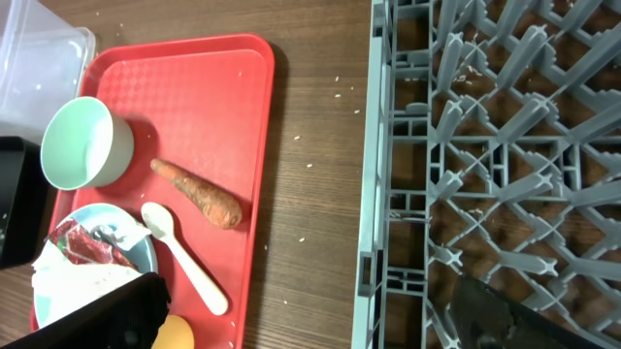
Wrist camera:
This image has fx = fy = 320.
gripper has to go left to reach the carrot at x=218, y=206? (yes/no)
Yes
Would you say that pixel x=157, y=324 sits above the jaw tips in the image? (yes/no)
No
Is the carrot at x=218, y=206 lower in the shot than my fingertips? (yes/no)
No
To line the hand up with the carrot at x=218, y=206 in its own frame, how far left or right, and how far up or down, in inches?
left: 3.6 and down: 3.7
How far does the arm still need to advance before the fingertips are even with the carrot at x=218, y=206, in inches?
8.2
